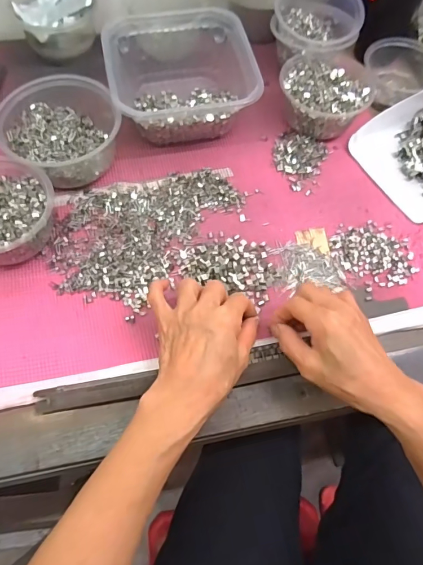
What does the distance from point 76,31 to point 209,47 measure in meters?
0.182

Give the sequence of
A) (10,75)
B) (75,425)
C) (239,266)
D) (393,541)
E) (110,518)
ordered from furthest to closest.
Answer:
(10,75)
(393,541)
(239,266)
(75,425)
(110,518)

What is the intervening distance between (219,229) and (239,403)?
19.1cm

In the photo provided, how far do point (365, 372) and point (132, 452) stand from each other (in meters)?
0.189

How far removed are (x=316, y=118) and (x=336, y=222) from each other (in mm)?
131

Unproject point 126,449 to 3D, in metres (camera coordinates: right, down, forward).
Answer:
(-0.065, 0.127, 0.309)

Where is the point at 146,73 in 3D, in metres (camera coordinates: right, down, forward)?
(-0.089, -0.284, 0.549)

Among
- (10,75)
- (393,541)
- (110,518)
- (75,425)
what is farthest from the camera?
(10,75)

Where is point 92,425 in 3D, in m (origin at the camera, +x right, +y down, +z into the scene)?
(-0.111, 0.134, 0.382)

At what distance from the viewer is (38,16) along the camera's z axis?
537 millimetres

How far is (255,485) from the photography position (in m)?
0.502

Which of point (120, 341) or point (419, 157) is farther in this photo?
point (419, 157)

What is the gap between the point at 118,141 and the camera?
49.2 centimetres

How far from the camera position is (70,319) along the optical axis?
16.30 inches

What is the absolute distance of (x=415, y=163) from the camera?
0.502 m

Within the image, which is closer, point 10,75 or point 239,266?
point 239,266

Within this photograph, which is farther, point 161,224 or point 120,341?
point 161,224

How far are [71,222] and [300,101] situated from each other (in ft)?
1.002

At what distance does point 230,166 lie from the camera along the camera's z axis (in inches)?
19.94

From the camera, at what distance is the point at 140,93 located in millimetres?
540

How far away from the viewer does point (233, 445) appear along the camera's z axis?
0.521 metres

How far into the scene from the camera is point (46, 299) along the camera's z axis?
1.381ft

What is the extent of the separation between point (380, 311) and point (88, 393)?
30.6cm
